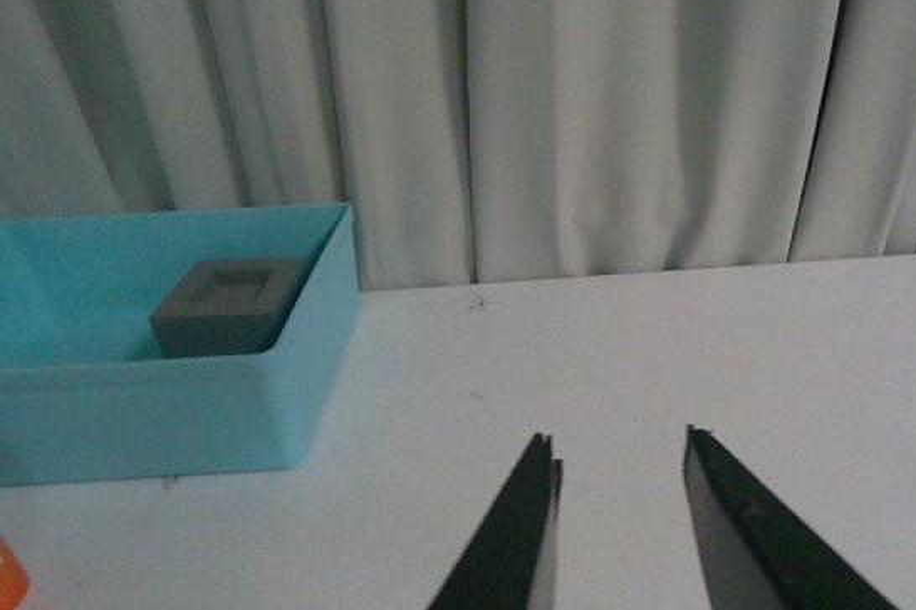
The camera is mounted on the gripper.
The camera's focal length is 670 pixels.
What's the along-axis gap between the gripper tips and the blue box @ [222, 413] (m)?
Approx. 0.255 meters.
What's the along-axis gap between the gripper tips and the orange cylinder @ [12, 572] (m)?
Approx. 0.166 meters.
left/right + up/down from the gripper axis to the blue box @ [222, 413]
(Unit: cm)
It's 21.1 centimeters left and 20.9 centimeters down in the gripper's frame.
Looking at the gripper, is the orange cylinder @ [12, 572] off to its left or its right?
Looks like left.
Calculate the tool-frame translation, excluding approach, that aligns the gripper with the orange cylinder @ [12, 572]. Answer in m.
Move 0.302 meters left and 0.249 meters down.
